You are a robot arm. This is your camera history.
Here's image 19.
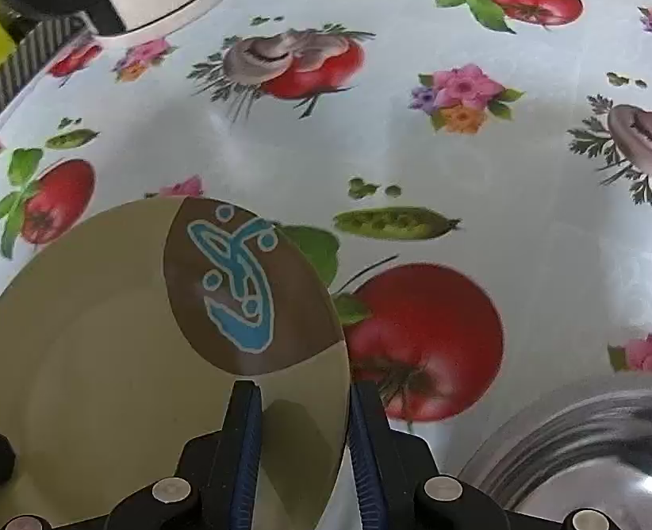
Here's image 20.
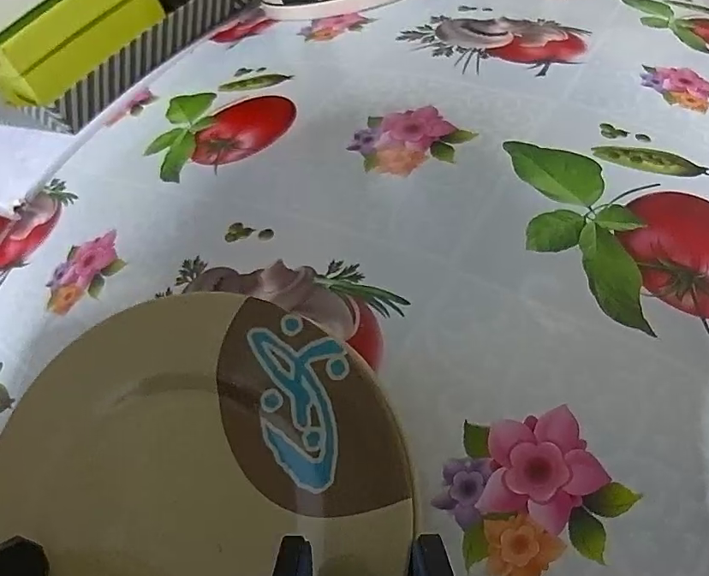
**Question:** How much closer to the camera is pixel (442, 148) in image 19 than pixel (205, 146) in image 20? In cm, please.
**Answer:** 6.7 centimeters

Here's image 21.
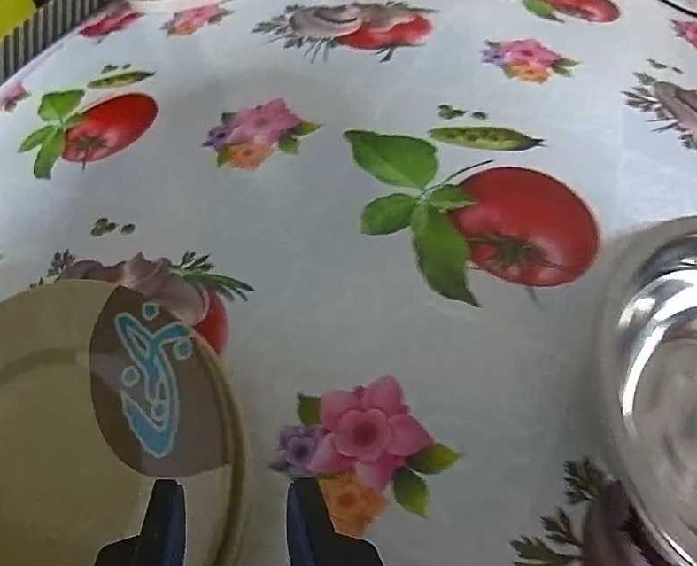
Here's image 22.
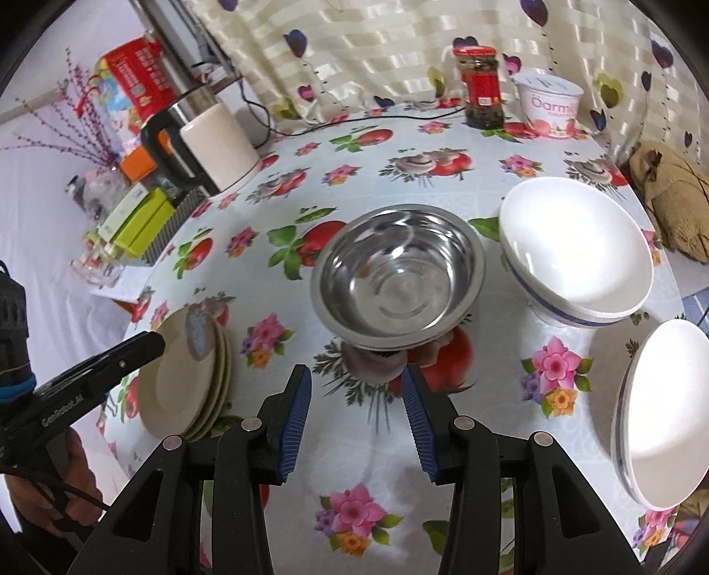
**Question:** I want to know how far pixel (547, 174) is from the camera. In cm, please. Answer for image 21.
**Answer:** 24.2 centimeters

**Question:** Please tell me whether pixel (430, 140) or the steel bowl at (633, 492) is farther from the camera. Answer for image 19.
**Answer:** Pixel (430, 140)

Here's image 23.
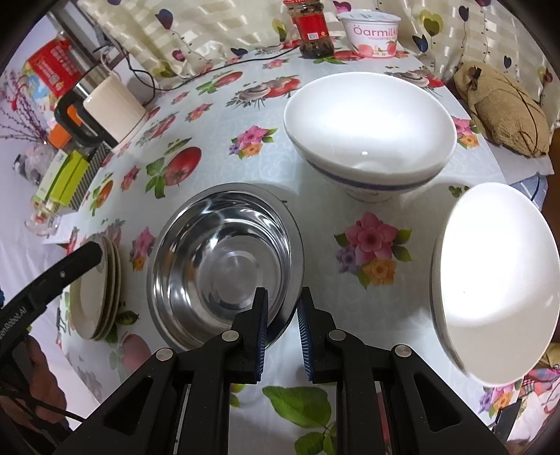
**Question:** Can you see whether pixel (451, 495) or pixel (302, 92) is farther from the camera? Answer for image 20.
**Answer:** Pixel (302, 92)

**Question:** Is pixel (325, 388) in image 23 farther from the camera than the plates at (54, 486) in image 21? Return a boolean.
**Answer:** False

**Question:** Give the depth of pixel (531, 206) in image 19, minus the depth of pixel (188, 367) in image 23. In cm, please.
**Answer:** 14.4 centimeters

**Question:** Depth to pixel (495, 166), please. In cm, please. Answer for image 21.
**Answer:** 24.7 centimeters

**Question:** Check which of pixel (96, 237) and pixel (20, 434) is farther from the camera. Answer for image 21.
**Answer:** Pixel (96, 237)

